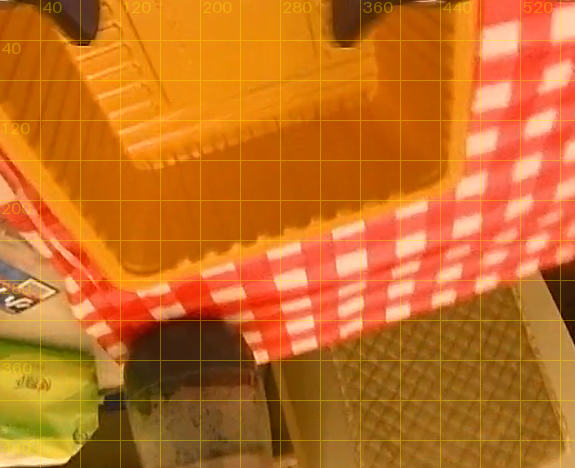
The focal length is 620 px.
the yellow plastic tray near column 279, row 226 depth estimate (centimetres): 36.2
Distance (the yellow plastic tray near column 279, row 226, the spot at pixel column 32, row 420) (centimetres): 31.6
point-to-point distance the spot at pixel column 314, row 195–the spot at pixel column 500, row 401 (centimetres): 98.4
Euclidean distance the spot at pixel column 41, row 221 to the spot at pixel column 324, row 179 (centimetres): 17.7
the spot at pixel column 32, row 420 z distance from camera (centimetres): 51.2
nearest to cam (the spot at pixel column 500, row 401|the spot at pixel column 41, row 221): spot at pixel column 41, row 221
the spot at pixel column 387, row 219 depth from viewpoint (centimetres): 50.8
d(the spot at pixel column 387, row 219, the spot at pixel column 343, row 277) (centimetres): 8.2
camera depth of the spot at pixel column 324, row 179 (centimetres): 36.6
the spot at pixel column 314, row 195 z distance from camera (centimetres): 36.4
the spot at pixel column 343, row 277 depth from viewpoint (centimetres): 56.6
